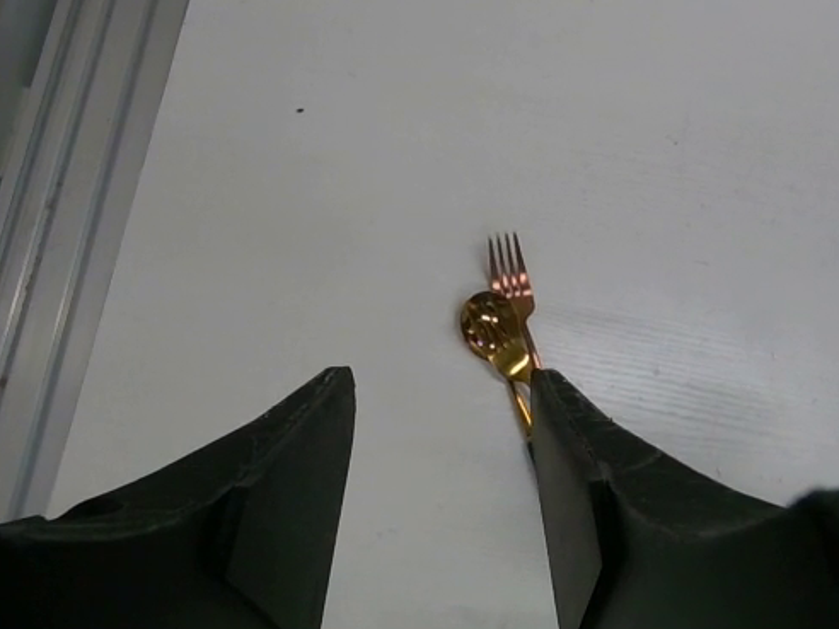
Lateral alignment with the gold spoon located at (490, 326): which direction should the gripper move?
Right.

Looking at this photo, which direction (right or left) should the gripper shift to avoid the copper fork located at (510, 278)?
Left.

